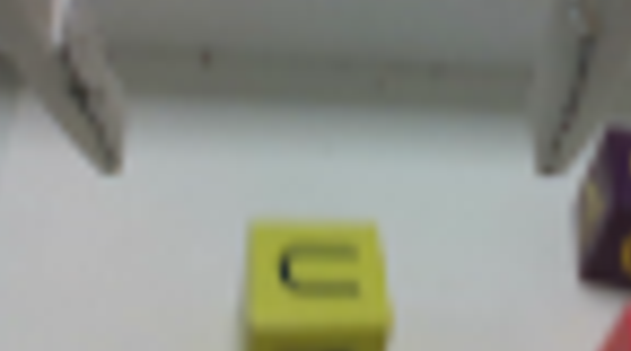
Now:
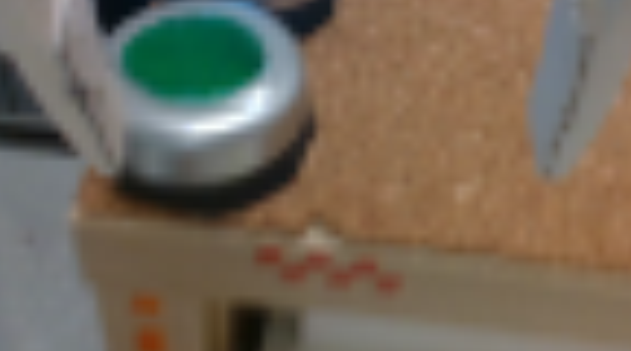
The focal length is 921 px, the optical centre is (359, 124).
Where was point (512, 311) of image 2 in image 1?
out of view
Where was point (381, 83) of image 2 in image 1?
out of view
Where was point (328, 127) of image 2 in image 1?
out of view
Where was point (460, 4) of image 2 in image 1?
out of view
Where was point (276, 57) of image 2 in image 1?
out of view
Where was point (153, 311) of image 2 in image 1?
out of view
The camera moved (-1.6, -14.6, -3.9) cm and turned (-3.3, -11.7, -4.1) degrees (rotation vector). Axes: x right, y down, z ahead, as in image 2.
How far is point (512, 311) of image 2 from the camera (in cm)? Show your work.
Match in image 1: out of view, so can't triangulate
Depth by eye ≈ 30.5 cm
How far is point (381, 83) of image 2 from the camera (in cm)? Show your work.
Match in image 1: out of view, so can't triangulate
Depth by eye ≈ 34.1 cm
